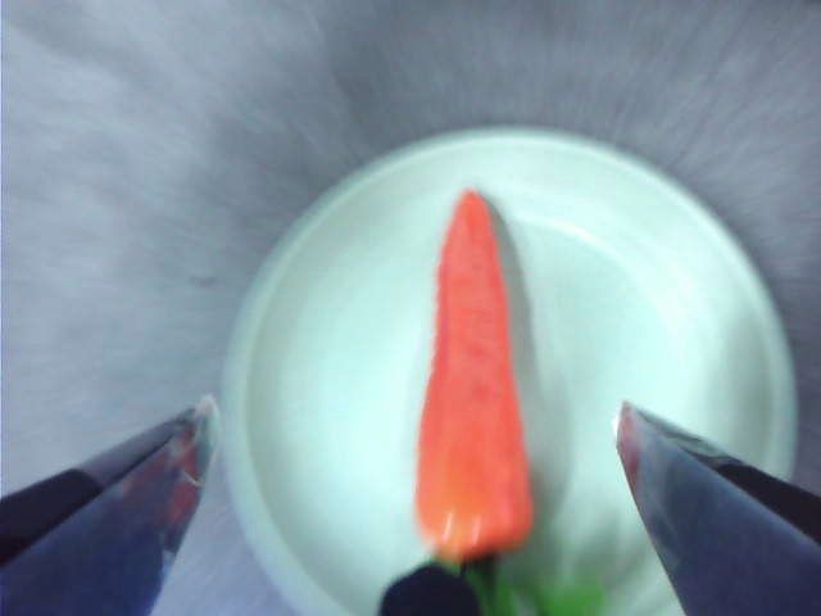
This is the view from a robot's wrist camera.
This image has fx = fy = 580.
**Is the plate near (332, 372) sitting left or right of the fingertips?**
left

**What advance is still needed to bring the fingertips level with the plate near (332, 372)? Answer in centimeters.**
11

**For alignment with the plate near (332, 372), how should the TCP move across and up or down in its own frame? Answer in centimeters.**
4 to the left, then 4 down

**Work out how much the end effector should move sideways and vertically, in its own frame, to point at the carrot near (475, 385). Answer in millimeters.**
19 to the right, then 24 down

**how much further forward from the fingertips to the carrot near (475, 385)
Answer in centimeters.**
6

